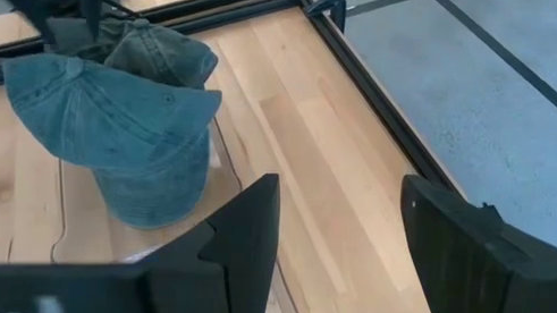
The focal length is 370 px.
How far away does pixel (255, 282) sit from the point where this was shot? 8.1 centimeters.
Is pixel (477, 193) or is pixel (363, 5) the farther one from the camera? Pixel (363, 5).
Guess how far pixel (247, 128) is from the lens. 52.3 centimeters.
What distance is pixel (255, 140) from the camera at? 51.1 centimeters.
